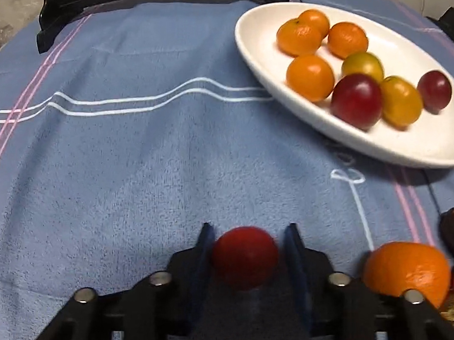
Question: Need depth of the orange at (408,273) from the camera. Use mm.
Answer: 84 millimetres

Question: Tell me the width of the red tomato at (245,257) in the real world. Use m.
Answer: 0.028 metres

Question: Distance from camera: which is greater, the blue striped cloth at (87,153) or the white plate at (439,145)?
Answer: The white plate

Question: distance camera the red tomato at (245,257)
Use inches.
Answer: 3.9 inches

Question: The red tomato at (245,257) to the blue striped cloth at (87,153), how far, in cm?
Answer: 12.2 centimetres

